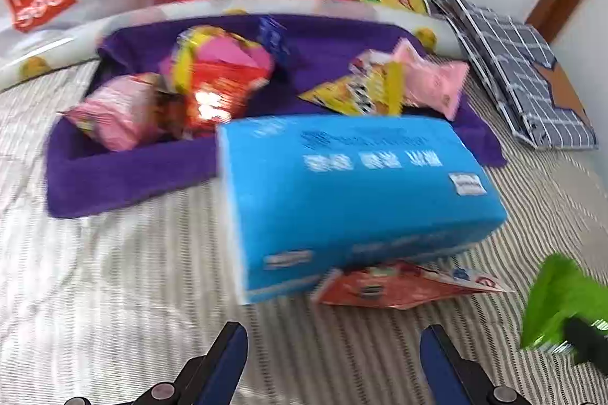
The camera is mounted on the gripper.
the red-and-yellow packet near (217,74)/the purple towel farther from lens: the red-and-yellow packet
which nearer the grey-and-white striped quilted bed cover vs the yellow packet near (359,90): the grey-and-white striped quilted bed cover
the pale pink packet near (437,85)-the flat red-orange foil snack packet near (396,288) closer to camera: the flat red-orange foil snack packet
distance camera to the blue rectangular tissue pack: 14.6 cm
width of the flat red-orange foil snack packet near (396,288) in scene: 2.6 cm
